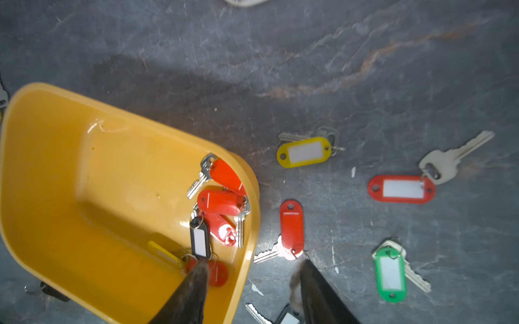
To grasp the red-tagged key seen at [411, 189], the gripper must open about 0.022 metres.
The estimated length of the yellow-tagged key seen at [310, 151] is 0.050 metres.
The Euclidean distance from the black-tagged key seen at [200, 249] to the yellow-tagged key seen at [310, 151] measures 0.148 metres.
